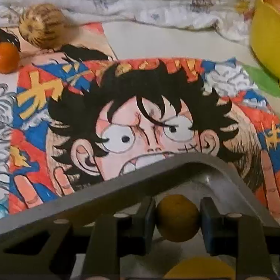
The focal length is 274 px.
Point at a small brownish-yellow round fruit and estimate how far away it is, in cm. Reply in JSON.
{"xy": [178, 221], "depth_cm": 14.0}
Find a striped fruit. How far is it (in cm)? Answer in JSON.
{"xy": [39, 26], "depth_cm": 25.1}
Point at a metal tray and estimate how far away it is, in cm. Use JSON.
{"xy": [205, 164], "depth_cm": 22.5}
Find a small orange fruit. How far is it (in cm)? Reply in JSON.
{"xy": [5, 57], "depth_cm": 22.8}
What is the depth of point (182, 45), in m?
0.361
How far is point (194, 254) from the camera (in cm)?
18.3
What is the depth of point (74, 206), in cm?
17.1
